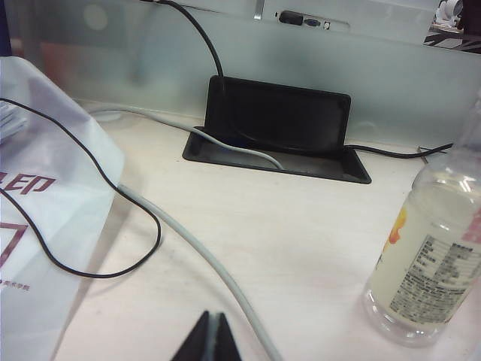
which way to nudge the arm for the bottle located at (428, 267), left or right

To grasp the bottle located at (428, 267), the jaws have to slide right.

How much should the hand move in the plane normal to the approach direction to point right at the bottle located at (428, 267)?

To center the bottle located at (428, 267) on the tool axis, the gripper moves 128 mm right and 80 mm down.

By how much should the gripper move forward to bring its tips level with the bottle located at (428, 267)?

Ignoring sideways offset, the bottle located at (428, 267) is ahead of the fingertips along the tool axis by 107 mm.

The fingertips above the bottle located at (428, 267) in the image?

No.

